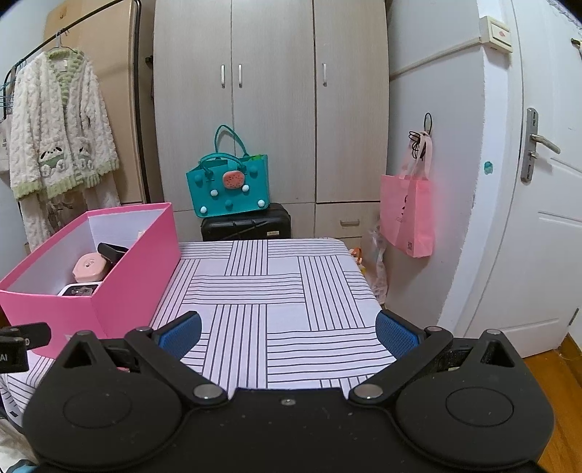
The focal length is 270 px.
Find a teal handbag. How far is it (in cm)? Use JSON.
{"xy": [228, 188], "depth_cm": 98.4}
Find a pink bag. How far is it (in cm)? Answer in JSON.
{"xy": [409, 212], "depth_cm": 88.0}
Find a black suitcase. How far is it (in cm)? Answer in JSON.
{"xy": [247, 226], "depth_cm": 103.6}
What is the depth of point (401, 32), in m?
0.839
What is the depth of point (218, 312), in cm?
36.4
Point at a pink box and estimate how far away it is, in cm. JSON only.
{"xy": [135, 277], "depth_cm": 30.0}
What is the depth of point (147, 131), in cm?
113.0
